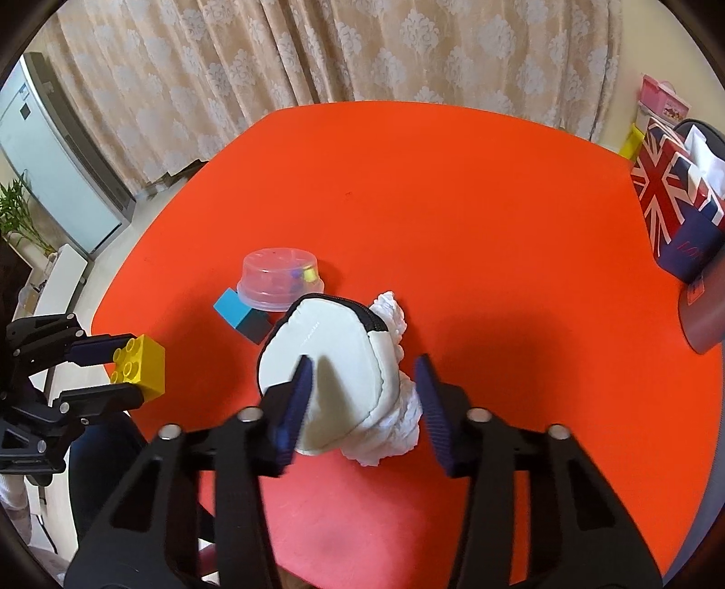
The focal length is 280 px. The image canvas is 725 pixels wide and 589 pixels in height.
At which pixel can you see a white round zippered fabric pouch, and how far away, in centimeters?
(326, 358), 12.6 centimeters

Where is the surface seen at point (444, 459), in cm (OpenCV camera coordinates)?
(2.5, 5.0, 7.1)

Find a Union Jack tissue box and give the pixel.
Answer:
(670, 209)

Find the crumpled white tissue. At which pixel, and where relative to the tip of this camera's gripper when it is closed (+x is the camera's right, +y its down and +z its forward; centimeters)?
[393, 422], offset (1.3, 2.2, -1.2)

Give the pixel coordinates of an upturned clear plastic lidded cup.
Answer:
(281, 279)

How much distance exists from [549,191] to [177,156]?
1683 millimetres

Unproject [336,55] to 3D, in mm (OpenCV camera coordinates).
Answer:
(-96, -876, 743)

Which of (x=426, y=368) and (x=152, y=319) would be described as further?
(x=152, y=319)

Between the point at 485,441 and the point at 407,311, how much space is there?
12.1 centimetres

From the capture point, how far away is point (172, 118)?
3.108 feet

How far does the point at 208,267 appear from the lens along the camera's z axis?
244 mm

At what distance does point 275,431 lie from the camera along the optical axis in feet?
0.239

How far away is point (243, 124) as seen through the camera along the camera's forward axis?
1.007 meters

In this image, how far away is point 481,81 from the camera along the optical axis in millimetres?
740

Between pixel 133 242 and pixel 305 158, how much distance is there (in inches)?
66.56

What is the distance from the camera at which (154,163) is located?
1.202 meters

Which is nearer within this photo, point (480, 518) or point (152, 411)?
point (480, 518)

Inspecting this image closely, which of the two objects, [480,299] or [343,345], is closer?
[343,345]

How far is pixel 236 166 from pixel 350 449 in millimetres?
386

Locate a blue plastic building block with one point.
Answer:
(234, 308)

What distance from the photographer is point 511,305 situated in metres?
0.168

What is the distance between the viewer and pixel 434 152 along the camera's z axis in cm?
27.0
